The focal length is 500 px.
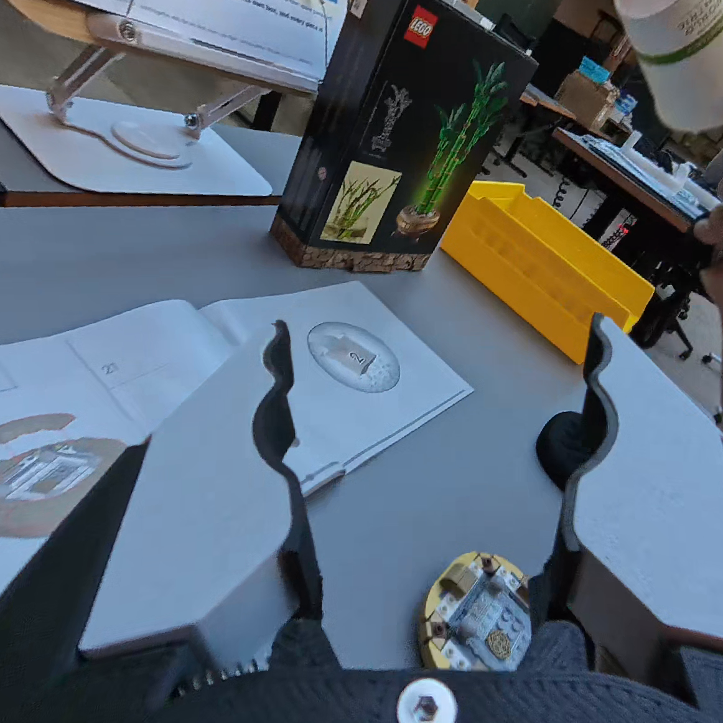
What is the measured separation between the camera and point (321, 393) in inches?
15.79

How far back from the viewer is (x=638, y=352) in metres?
0.104

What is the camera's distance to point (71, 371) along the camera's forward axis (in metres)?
0.330

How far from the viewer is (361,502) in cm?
34.2

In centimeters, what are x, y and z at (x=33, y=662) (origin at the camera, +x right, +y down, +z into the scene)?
(-3.7, 3.5, 6.5)

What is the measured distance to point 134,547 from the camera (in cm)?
7.7

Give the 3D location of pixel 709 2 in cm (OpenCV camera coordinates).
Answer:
(20.8, -21.4, 26.7)

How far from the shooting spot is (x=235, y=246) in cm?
50.4

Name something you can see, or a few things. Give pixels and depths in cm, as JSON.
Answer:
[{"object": "grey table", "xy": [38, 269], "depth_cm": 38.3}, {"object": "stand", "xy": [126, 30], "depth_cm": 38.4}, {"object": "yellow bin", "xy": [542, 262], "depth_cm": 62.5}, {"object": "cup", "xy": [697, 23], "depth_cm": 27.6}, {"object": "black lego box", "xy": [401, 146], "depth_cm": 47.3}, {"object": "open instruction booklet", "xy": [103, 411], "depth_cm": 31.7}]

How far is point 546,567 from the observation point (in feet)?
1.157

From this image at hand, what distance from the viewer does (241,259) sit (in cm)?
49.3
